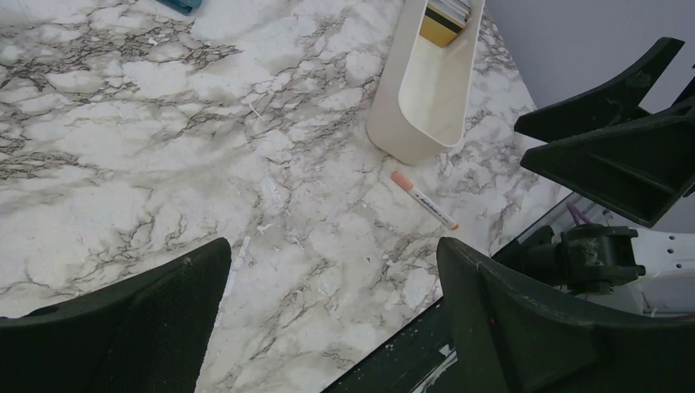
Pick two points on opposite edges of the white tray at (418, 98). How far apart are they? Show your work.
Physical span: about 12.1 cm
Opposite edges: (383, 72), (469, 86)
Span in pixels = sqrt((469 - 383)^2 + (86 - 72)^2) = 87 px
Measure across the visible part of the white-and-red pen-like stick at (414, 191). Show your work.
Physical span: about 12.3 cm
Opposite edges: (392, 172), (457, 228)
Span in pixels = sqrt((457 - 392)^2 + (228 - 172)^2) = 86 px
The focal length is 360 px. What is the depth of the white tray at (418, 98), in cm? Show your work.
Depth = focal length * physical span / span in pixels = 360 * 12.1 / 87 = 50.1 cm
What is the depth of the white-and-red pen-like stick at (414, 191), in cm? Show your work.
Depth = focal length * physical span / span in pixels = 360 * 12.3 / 86 = 51.5 cm
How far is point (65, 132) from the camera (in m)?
0.305
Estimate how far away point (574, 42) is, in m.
0.659
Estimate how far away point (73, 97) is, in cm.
31.4
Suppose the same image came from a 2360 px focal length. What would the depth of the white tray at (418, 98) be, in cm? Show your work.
Depth = focal length * physical span / span in pixels = 2360 * 12.1 / 87 = 328.2 cm
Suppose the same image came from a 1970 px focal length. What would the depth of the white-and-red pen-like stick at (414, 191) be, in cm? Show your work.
Depth = focal length * physical span / span in pixels = 1970 * 12.3 / 86 = 281.8 cm
